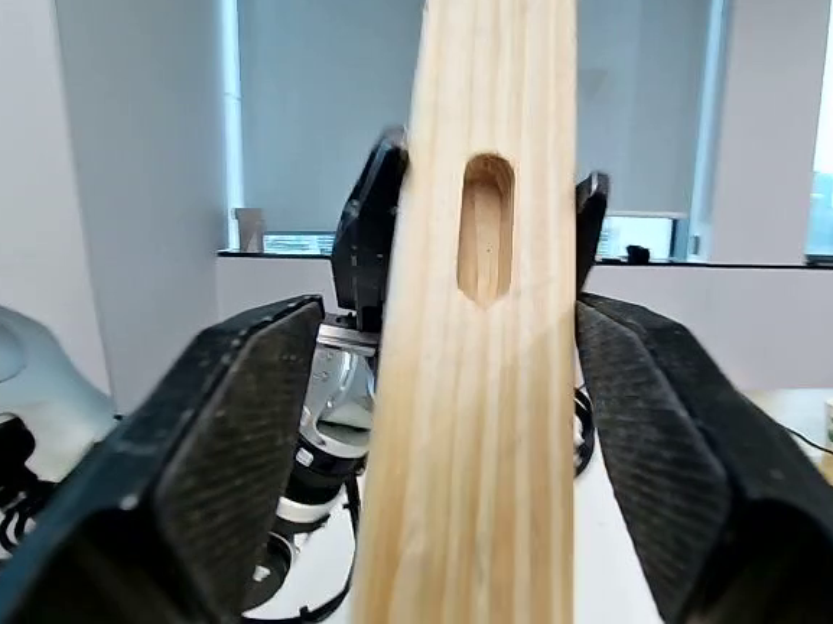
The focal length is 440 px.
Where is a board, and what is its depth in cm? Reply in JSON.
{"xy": [468, 483], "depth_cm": 8.1}
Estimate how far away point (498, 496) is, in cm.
8.0
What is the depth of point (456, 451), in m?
0.081
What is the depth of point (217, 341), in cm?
7.2
